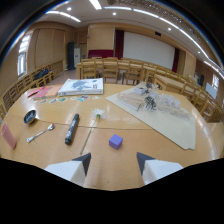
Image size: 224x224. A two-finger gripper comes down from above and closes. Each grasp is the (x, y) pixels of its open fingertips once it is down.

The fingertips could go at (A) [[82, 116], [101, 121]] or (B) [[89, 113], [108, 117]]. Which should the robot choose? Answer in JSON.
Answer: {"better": "B", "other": "misses"}

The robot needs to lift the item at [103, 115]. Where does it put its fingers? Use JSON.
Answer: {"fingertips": [[90, 115], [107, 115]]}

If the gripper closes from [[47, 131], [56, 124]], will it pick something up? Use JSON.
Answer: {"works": false, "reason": "slips"}

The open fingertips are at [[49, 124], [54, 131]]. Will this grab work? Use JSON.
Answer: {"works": true}

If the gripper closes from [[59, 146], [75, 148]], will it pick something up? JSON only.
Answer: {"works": false, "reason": "misses"}

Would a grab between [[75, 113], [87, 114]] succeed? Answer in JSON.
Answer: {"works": false, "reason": "misses"}

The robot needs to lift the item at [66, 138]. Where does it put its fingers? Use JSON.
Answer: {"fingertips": [[68, 128], [78, 129]]}

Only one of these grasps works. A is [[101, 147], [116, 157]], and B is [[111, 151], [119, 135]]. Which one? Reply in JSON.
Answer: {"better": "B", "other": "misses"}

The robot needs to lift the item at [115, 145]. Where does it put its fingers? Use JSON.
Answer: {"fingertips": [[108, 139], [123, 147]]}

